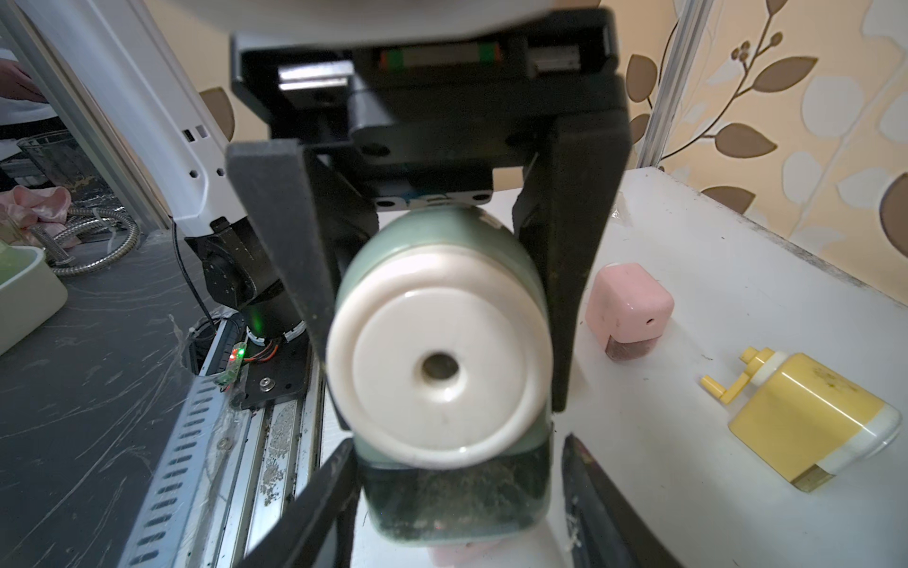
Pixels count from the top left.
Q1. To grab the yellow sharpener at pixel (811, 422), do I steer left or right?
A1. right

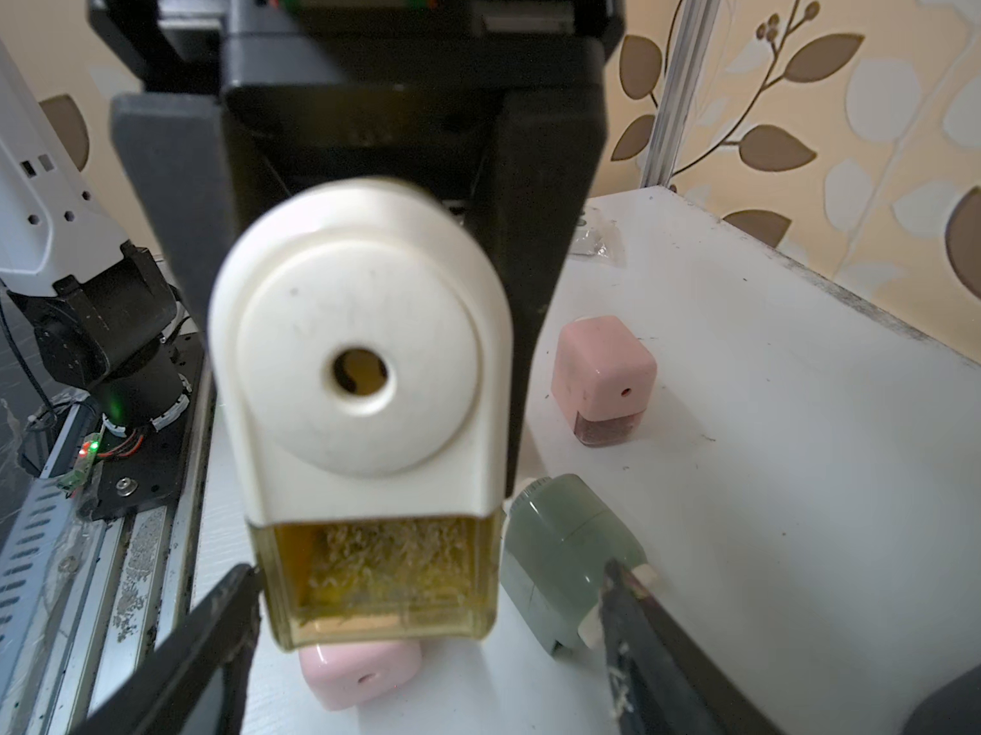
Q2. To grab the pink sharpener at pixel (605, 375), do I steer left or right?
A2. right

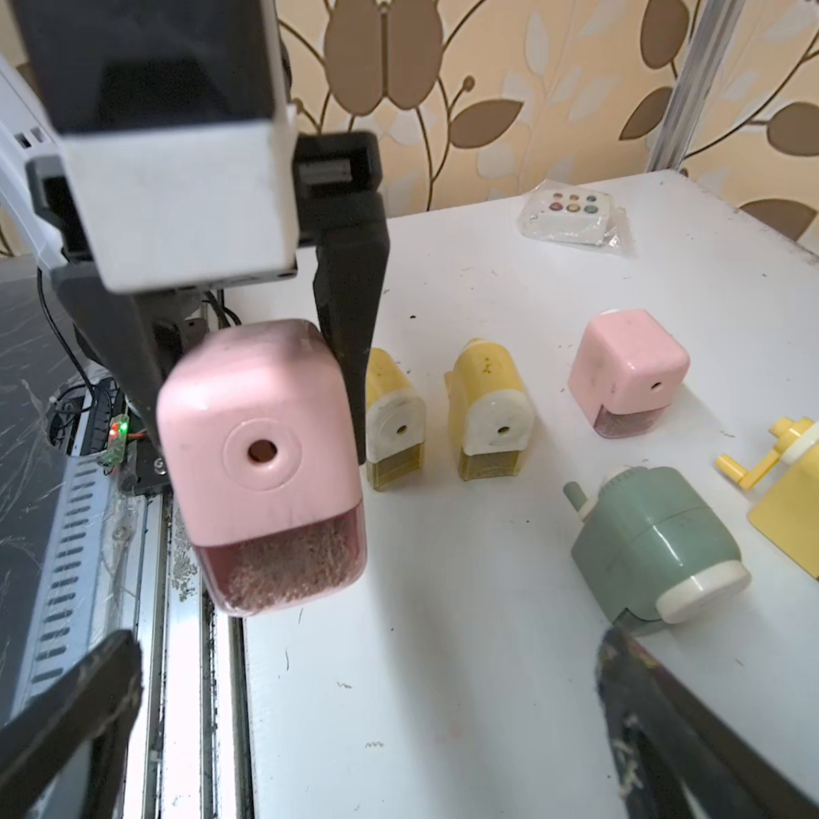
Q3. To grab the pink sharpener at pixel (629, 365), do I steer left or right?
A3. right

